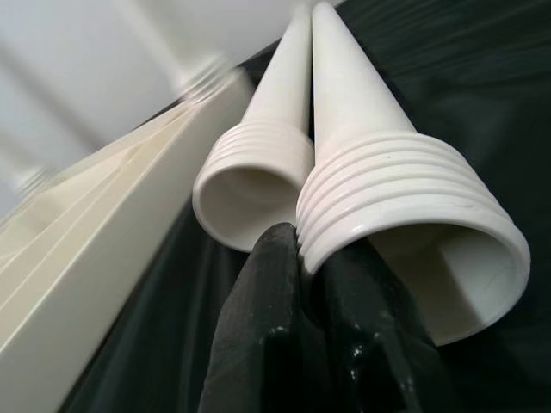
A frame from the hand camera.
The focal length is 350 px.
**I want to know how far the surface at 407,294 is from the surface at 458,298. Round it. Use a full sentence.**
The real-world distance between the surface at 407,294 and the surface at 458,298 is approximately 3 cm.

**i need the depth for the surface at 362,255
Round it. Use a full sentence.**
The distance between the lens and the surface at 362,255 is 6 cm.

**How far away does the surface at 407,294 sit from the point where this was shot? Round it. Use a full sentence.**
The surface at 407,294 lies at roughly 6 cm from the camera.

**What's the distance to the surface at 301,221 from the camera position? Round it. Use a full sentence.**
As far as I can tell, the surface at 301,221 is 8 cm from the camera.

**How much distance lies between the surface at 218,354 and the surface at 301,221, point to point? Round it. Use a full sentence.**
Taking depth into account, the surface at 218,354 and the surface at 301,221 are 3 cm apart.

